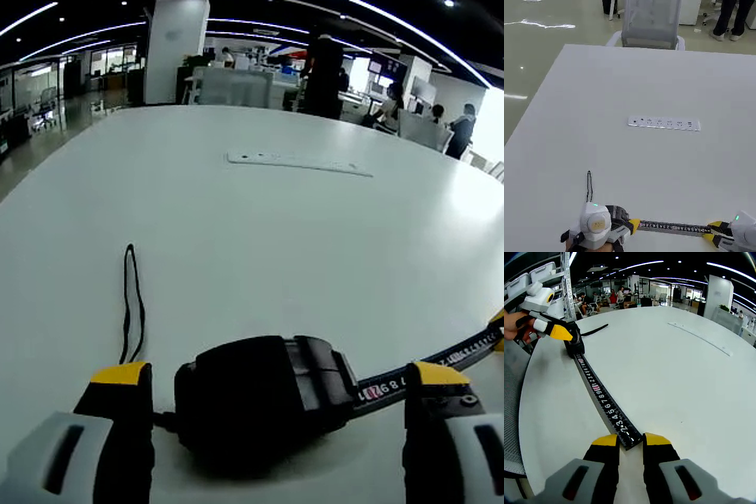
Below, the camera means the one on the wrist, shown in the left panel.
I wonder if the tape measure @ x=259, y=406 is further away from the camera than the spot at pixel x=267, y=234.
no

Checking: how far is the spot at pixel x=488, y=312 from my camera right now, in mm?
207 mm

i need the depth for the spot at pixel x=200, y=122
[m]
0.627 m

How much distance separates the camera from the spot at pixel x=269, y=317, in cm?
19.7 cm

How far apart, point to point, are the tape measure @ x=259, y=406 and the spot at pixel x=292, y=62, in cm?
632.8 cm

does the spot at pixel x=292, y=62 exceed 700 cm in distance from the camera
no

